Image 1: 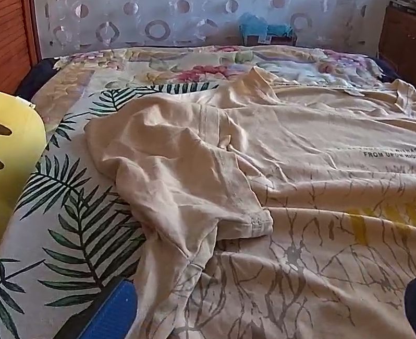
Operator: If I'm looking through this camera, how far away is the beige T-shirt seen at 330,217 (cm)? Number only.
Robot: 20.1
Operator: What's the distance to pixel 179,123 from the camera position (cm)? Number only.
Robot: 28.6
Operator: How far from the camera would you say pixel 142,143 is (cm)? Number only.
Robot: 26.0
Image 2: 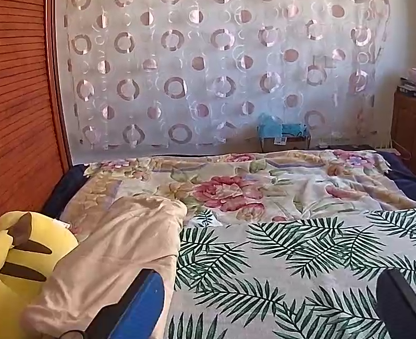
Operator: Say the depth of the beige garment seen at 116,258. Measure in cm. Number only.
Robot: 38.3
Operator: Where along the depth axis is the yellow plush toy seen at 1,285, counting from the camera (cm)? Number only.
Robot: 43.0
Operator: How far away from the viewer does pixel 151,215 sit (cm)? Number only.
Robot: 45.2
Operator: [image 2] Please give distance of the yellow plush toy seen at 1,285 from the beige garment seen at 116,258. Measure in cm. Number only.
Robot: 25.2
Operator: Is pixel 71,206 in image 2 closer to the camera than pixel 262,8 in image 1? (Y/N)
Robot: Y
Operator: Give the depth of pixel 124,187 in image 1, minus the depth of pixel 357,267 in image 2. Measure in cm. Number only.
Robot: -16.6
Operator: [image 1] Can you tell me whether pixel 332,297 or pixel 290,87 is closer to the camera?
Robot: pixel 332,297
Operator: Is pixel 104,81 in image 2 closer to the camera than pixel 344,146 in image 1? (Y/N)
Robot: N
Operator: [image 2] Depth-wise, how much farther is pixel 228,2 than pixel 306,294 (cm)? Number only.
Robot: 151.6
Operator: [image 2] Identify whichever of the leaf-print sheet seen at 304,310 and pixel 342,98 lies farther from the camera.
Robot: pixel 342,98
